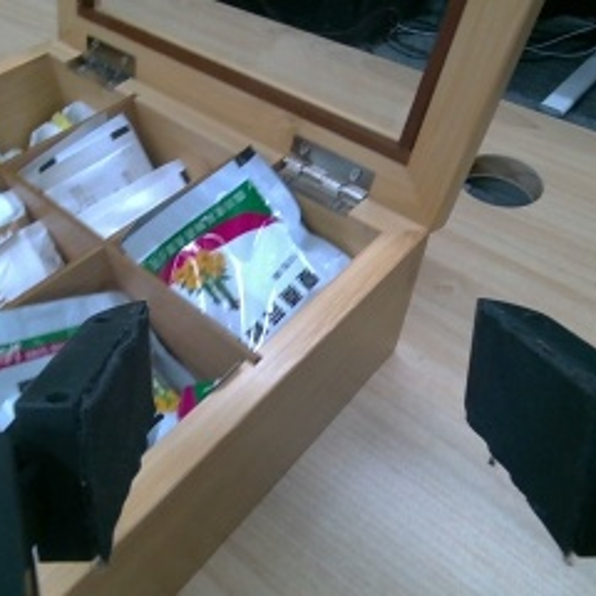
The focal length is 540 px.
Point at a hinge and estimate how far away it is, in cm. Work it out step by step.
Location: (321, 175)
Opposite edges: (314, 200), (336, 155)
Apparent size = √((336 - 314)² + (200 - 155)²) = 50 px
Physical size ≈ 1.9 cm
Depth = focal length × physical size / apparent size = 540 × 1.9 / 50 = 20.5 cm
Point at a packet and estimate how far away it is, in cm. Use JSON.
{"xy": [227, 244], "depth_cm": 20.4}
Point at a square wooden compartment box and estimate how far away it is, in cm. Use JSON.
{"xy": [237, 83], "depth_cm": 22.7}
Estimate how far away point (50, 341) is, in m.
0.170
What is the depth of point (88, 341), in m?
0.085
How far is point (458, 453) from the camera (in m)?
0.214
